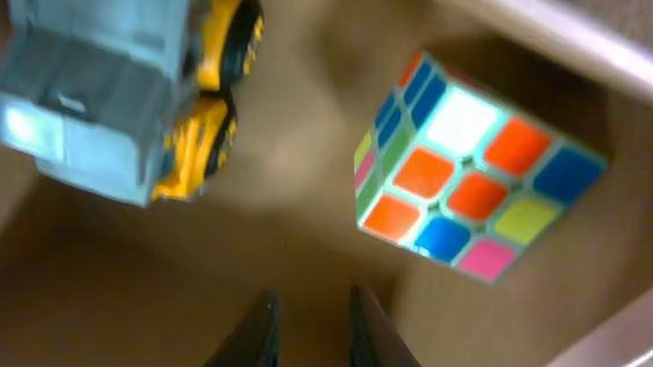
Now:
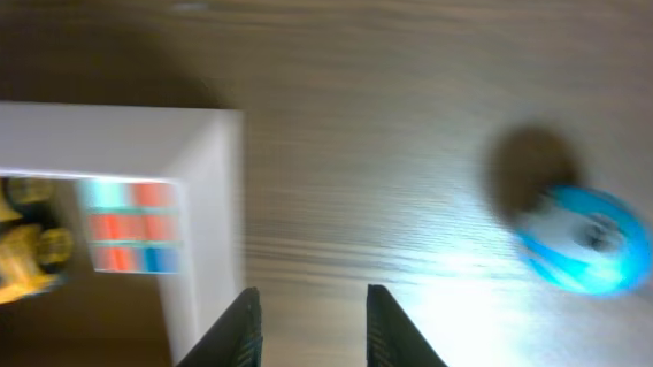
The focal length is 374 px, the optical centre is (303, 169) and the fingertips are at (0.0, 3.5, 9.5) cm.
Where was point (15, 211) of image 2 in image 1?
[221, 77]
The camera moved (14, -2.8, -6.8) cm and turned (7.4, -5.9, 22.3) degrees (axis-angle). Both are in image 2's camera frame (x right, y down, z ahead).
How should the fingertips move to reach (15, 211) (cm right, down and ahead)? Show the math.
Same point in image 1: (221, 77)
Lens distortion: small
With the camera's turn undone = (221, 77) rotated by (-7.4, 5.9, -22.3) degrees = (242, 156)
Parallax in x = 242 - 15 = 227 px
Pixels from centre = 242 - 303 = -61 px
Depth = (focal length × move right - pixels from centre × move ahead) / parallax = (374 × 14 - (-61) × (-6.8)) / 227 = (5236 - 414.8) / 227 = 4821.2 / 227 = 21.2 cm
Right of the camera ≈ -16.5 cm
Down from the camera ≈ 2.4 cm
From the fingertips = (right, down, depth) - fingertips = (-16.5, 2.4, 21.2) - (0.0, 3.5, 9.5) = (-16.5, -1.1, 11.7) cm
Between the fingers? no
